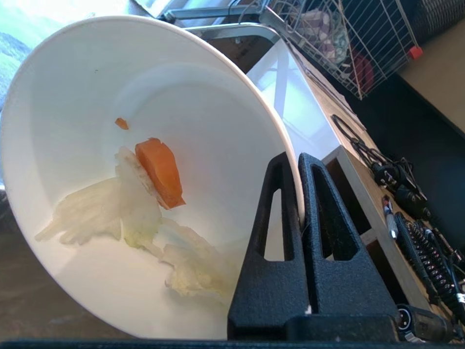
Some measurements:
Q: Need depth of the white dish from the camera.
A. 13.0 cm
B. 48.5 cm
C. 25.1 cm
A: A. 13.0 cm
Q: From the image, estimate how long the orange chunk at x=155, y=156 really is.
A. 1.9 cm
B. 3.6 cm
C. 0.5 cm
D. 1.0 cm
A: B. 3.6 cm
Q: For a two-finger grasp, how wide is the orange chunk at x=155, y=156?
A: 1.4 cm.
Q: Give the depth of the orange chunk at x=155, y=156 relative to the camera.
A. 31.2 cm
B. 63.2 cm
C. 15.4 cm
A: C. 15.4 cm
